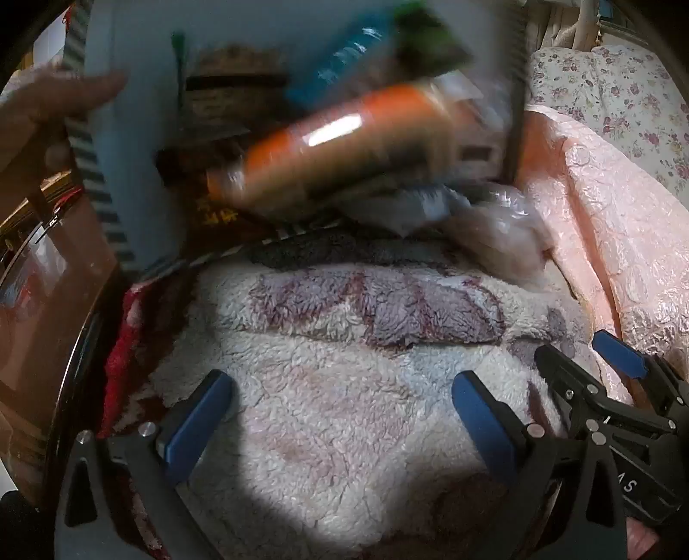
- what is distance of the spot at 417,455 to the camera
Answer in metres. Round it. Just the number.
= 0.09
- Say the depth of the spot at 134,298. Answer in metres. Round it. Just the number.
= 0.13
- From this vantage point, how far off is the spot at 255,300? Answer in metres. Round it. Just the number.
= 0.12
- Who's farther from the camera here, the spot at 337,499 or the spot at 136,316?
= spot at 136,316
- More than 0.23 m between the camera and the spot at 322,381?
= no
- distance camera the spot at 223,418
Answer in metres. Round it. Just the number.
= 0.09
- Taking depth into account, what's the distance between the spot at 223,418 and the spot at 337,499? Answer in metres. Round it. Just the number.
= 0.06
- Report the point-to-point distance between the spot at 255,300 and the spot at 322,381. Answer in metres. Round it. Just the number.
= 0.05
